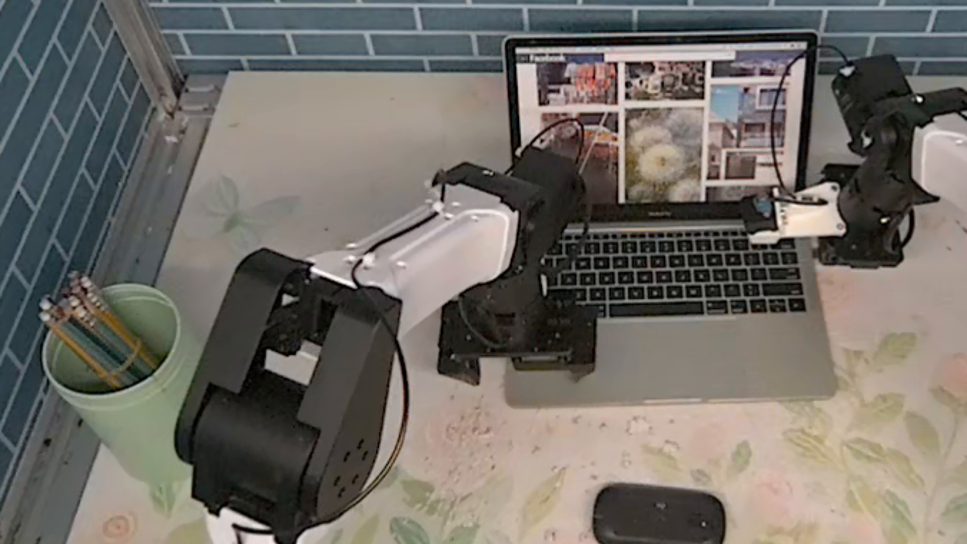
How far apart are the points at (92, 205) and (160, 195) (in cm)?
6.9
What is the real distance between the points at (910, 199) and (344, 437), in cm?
54.7
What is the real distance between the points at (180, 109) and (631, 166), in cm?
56.1
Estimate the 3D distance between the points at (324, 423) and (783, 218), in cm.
53.1
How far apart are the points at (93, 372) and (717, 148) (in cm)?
59.1
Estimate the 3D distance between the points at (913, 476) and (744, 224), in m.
0.267
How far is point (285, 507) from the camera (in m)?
0.551
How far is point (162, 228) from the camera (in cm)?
111.9
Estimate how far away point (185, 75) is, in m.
1.268
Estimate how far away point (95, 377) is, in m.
0.857
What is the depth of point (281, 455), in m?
0.546
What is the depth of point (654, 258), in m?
1.061
